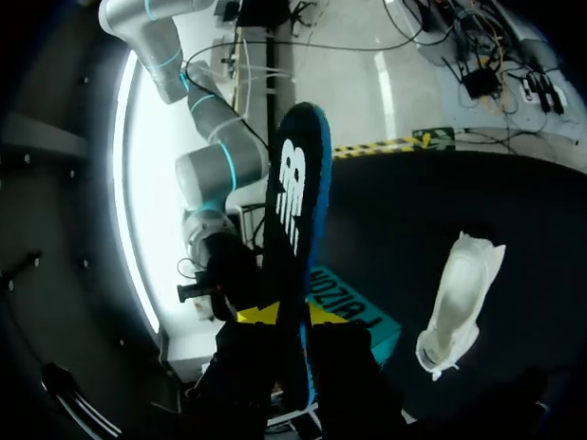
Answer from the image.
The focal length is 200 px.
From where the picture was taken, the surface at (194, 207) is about 0.316 metres away.
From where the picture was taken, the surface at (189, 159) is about 0.281 metres away.
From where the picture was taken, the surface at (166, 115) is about 2.248 metres away.
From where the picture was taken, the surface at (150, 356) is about 2.388 metres away.
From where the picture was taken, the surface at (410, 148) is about 1.030 metres away.
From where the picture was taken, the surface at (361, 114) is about 1.381 metres away.
